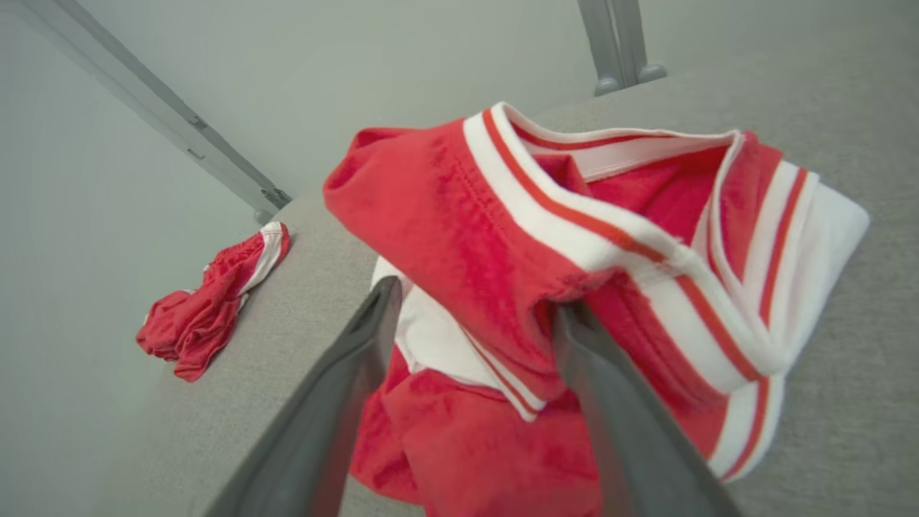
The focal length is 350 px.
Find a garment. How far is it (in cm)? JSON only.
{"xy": [187, 331], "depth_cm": 35.1}
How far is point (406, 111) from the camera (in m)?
0.74
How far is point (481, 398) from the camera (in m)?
0.14
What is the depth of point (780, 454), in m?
0.12
